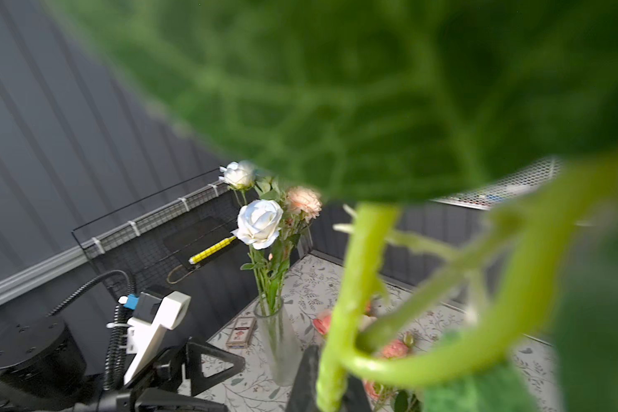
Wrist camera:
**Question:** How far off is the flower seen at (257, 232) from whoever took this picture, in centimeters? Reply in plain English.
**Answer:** That's 43.2 cm.

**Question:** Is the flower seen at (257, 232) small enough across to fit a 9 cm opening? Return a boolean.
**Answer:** True

